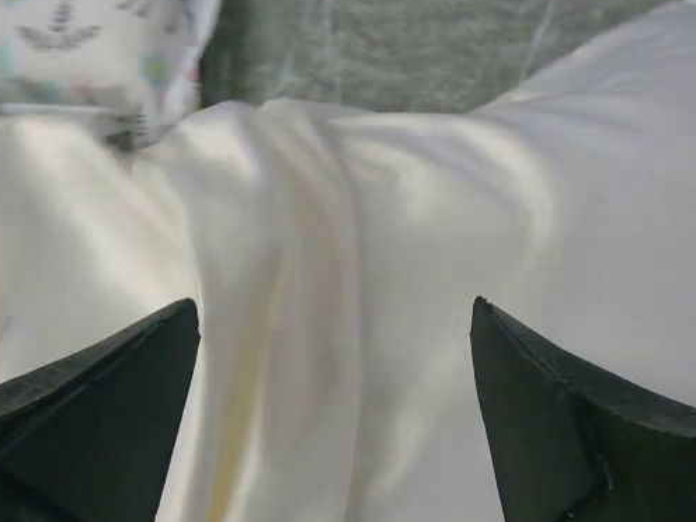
- the point at (138, 94) depth value: 17.0 inches
- closer to camera (the point at (643, 452) vs the point at (226, 31)): the point at (643, 452)
- the point at (52, 44) depth: 17.3 inches
- the point at (164, 28) depth: 17.4 inches
- distance the point at (598, 480) to the point at (138, 94): 17.4 inches
